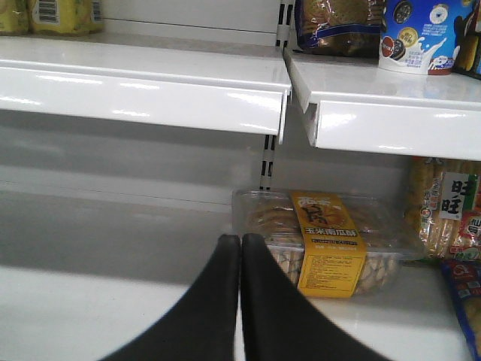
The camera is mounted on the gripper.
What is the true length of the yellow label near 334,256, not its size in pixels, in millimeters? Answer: 153 mm
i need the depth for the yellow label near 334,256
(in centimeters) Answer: 44.3 cm
